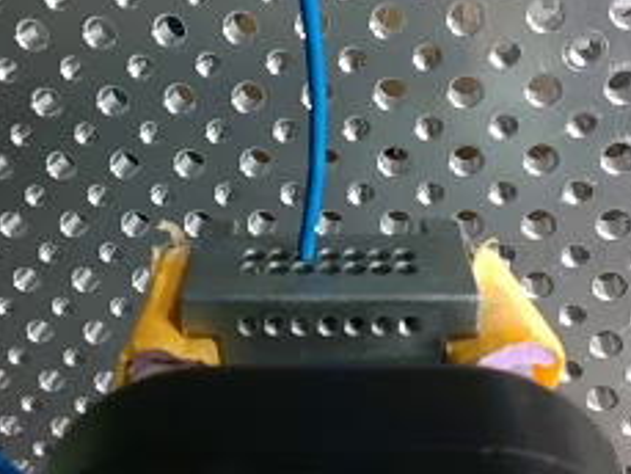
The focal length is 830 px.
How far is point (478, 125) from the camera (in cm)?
22.7
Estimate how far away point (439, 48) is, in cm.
22.0
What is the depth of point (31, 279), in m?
0.271
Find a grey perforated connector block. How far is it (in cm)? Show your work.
Position in the image: (370, 304)
Edges: (183, 292), (475, 292)
Size in pixels = 475 - 183 = 292 px
Physical size: about 4.1 cm
Depth = focal length * physical size / size in pixels = 830 * 4.1 / 292 = 11.7 cm
